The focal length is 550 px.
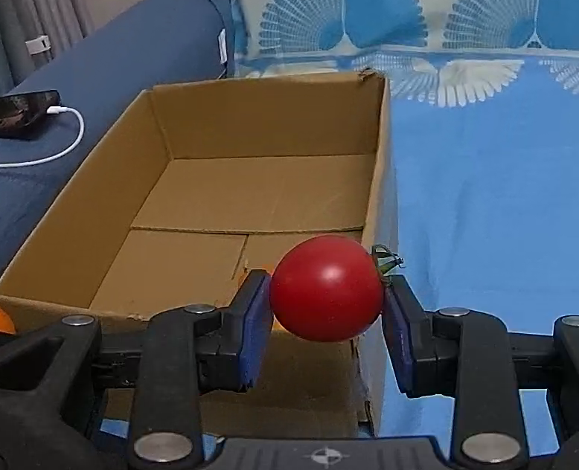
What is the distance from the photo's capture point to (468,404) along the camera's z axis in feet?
0.229

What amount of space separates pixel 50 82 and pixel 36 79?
0.115 feet

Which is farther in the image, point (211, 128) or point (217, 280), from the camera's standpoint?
point (211, 128)

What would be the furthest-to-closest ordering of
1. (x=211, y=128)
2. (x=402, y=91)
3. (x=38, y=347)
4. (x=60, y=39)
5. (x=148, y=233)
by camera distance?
(x=60, y=39) > (x=402, y=91) > (x=211, y=128) > (x=148, y=233) > (x=38, y=347)

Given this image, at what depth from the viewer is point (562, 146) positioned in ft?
1.972

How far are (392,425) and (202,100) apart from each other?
1.362ft

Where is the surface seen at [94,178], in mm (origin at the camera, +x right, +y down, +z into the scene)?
(-196, -52, 535)

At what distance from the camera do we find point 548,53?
2.453 feet

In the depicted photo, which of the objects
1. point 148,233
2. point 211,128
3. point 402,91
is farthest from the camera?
point 402,91

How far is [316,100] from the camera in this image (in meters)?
0.594

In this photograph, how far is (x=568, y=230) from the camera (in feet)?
1.650

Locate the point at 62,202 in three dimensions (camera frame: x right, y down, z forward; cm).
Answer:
(-20.9, -2.5, 48.3)

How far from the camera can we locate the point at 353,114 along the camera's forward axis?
0.594 m

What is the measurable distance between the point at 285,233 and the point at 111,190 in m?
0.188

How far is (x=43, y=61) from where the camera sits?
0.989 m

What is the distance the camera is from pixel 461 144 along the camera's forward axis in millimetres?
651

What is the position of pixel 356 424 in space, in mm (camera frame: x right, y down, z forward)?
(45, 135, 378)

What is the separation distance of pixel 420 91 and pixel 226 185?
0.322 meters

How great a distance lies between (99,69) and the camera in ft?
2.150

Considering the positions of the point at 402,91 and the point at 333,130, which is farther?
the point at 402,91

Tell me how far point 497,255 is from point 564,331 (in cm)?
44.5

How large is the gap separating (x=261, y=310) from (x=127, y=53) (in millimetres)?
662

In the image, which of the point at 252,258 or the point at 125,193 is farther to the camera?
the point at 125,193
